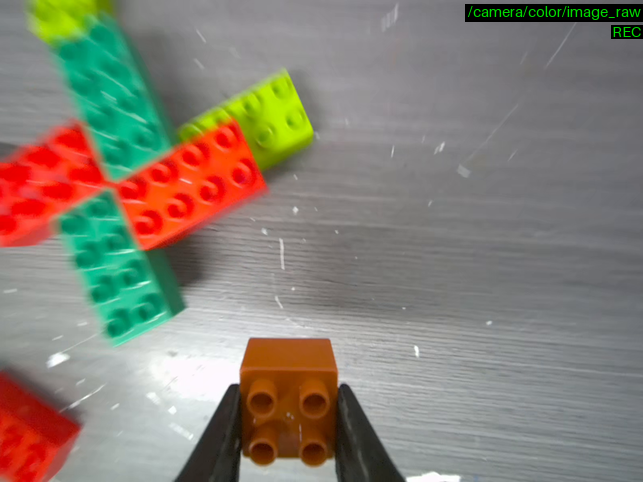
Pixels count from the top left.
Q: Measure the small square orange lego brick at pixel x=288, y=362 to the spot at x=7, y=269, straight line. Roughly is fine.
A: 20 cm
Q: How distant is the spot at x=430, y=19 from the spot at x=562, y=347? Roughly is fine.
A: 18 cm
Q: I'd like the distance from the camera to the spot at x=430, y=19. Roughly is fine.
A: 15 cm
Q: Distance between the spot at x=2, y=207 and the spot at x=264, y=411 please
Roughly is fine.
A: 15 cm
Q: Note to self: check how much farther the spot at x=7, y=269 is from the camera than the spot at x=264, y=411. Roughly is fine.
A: 7 cm
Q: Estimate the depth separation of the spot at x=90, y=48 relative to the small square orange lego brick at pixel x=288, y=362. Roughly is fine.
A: 3 cm
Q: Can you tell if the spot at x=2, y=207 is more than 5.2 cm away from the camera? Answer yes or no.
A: yes
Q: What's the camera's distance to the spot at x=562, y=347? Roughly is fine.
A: 16 cm
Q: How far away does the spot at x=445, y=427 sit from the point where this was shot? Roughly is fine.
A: 16 cm
